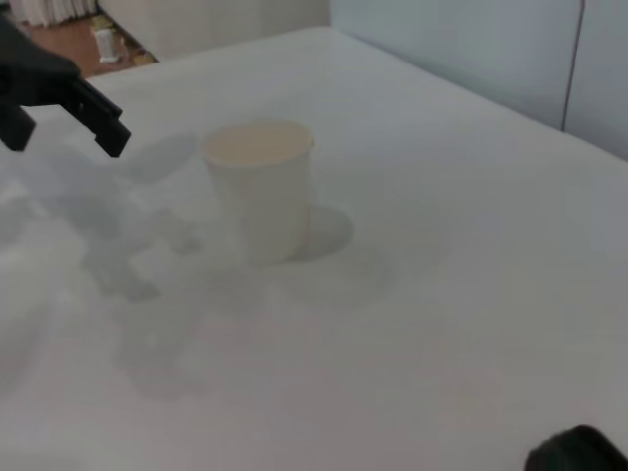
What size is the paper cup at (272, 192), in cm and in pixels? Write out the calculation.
Actual span ≈ 9.6 cm
Opposite edges: (249, 122), (293, 254)
Span in pixels = sqrt((293 - 249)^2 + (254 - 122)^2) = 139 px
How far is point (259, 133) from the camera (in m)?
0.40
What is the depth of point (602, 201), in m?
0.46
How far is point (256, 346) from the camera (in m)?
0.35
